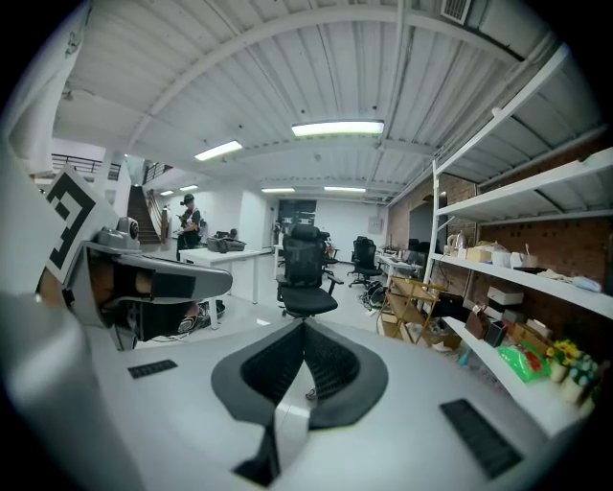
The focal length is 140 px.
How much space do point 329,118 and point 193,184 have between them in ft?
16.350

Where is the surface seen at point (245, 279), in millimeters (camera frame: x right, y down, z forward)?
(-1233, 640, 2758)

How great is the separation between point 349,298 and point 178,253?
310.6cm

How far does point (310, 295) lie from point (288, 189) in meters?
3.621

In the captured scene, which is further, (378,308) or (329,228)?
(329,228)

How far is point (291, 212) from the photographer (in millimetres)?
5081

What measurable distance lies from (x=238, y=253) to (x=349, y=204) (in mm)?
4176

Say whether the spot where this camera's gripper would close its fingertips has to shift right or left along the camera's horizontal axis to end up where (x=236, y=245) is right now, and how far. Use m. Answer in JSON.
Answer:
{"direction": "left", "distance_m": 0.850}

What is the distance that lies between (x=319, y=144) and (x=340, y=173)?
1566 millimetres

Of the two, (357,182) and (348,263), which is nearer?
(357,182)

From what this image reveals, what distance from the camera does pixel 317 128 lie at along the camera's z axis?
1.566 m

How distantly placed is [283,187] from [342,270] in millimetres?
3122

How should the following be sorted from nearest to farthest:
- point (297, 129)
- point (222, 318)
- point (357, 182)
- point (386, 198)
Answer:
point (222, 318) < point (297, 129) < point (357, 182) < point (386, 198)

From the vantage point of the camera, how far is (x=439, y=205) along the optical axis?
1.128 m

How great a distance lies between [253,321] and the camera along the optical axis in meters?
1.501

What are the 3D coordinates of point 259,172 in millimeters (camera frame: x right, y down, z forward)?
(-1435, -2275, 3948)

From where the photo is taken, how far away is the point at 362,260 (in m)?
3.206

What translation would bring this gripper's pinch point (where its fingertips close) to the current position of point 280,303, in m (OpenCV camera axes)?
(-0.383, 0.761, 1.915)

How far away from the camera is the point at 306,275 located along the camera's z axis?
5.281 feet

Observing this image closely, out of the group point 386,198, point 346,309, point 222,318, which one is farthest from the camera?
point 386,198

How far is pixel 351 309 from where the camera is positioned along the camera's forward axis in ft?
6.739

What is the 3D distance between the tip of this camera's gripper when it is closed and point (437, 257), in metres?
1.493

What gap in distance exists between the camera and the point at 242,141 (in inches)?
93.38

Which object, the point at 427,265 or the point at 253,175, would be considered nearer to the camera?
the point at 427,265

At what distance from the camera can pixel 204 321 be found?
1202mm

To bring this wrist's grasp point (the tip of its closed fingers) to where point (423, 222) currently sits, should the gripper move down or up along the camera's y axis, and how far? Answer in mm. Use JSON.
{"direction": "up", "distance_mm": 417}

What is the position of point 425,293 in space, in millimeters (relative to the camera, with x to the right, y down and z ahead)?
(1063, 412, 1049)
